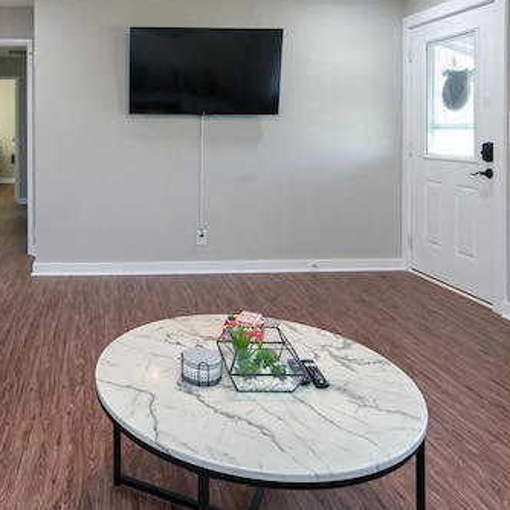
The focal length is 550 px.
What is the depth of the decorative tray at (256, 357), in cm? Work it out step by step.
Edges: (216, 340), (307, 381)
True span: about 30.9 cm
Span in pixels = sqrt((307 - 216)^2 + (381 - 340)^2) = 100 px
Depth = focal length * true span / span in pixels = 550 * 30.9 / 100 = 169.9 cm
